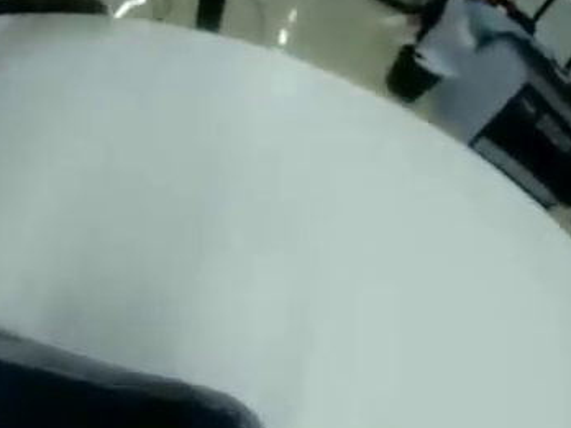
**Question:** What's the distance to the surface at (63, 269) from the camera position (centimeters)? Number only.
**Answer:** 12.9

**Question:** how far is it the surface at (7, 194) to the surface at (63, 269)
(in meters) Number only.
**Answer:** 0.058

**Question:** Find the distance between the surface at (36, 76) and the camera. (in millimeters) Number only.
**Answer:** 185

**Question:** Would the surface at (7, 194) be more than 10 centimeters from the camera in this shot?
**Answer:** yes

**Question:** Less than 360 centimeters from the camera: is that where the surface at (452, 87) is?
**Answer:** yes

